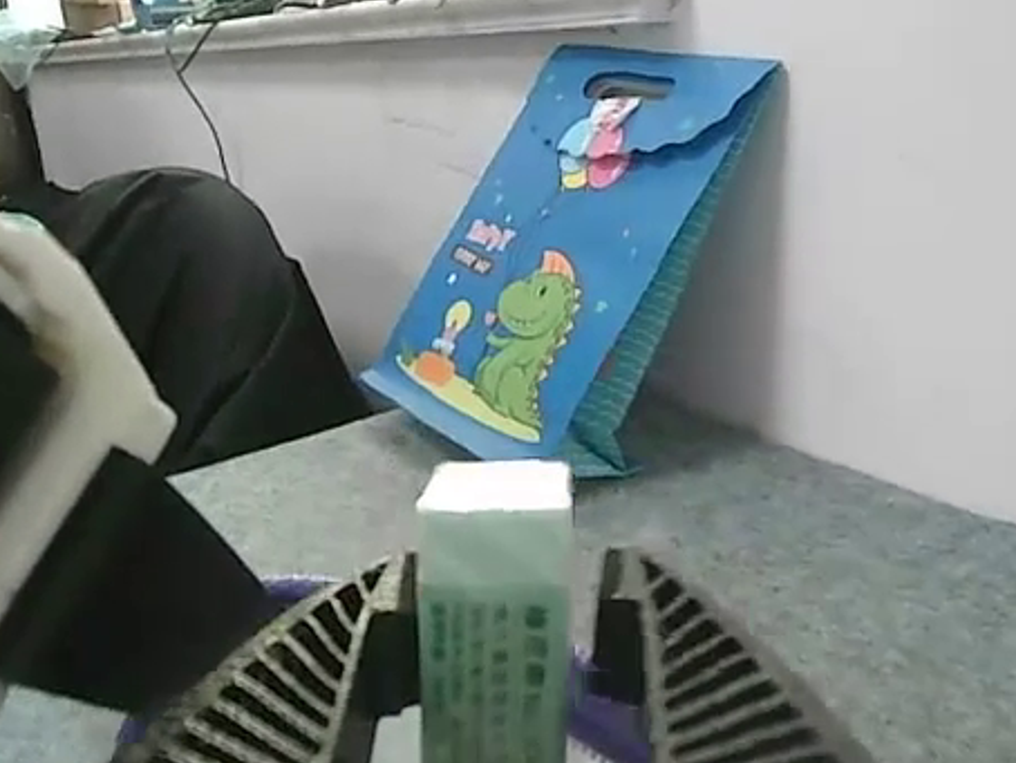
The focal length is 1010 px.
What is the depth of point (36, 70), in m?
2.017
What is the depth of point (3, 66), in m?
2.172
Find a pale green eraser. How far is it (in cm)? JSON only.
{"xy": [493, 746], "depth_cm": 12.1}
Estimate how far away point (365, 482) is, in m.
0.589
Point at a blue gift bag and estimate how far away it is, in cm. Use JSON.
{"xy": [560, 251], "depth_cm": 59.4}
